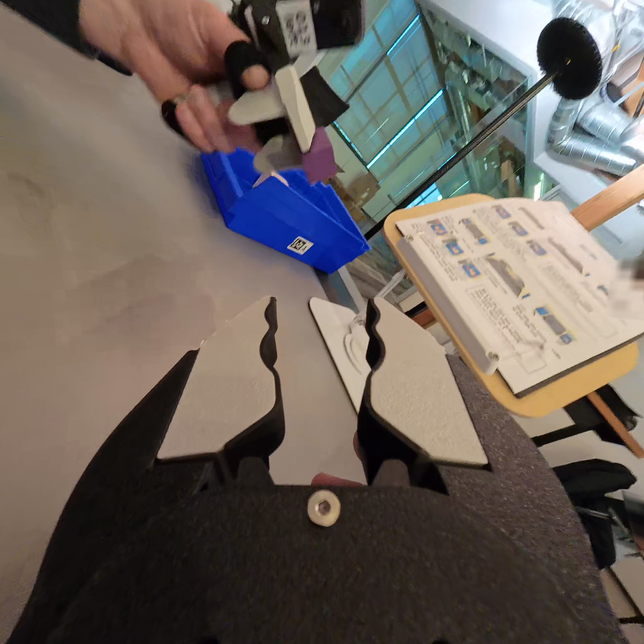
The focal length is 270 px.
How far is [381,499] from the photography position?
5.1 cm

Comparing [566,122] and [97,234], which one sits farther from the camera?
[566,122]

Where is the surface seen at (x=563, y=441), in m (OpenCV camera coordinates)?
(2.994, 1.486, 3.347)

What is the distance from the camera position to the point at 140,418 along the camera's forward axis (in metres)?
0.07

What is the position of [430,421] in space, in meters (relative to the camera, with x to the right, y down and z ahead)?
(0.028, 0.026, 0.069)

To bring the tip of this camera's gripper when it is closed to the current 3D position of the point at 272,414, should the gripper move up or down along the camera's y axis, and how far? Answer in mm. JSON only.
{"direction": "down", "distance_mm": 34}

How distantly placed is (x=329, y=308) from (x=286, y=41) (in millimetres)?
336

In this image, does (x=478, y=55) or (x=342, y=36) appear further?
(x=478, y=55)

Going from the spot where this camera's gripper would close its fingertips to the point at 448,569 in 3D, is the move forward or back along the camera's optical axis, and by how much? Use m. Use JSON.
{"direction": "back", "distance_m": 0.101}

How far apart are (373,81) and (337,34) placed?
6086mm

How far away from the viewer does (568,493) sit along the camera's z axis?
109.56 inches

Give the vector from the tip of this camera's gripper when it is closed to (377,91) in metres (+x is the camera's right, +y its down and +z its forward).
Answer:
(1.015, -4.207, 4.798)

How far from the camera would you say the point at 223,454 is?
0.06 metres

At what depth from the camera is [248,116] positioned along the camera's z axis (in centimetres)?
20.6

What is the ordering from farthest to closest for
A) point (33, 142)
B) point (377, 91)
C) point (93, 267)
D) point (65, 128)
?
point (377, 91)
point (65, 128)
point (33, 142)
point (93, 267)

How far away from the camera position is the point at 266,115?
0.673 ft

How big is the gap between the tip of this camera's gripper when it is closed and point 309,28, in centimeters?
28.1

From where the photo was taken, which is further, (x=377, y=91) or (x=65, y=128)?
(x=377, y=91)

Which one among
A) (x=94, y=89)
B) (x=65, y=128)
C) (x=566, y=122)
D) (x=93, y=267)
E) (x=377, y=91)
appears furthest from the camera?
(x=377, y=91)

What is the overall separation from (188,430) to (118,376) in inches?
6.02

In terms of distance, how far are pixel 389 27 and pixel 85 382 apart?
6239 mm

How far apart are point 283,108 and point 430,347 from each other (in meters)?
0.21

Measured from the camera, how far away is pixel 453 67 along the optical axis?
4331 mm

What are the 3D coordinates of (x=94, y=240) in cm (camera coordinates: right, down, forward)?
(-18.8, -6.7, 22.3)

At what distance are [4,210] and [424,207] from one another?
48.2 centimetres

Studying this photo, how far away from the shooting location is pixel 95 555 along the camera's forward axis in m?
0.05

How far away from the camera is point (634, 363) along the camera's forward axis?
34.2 cm
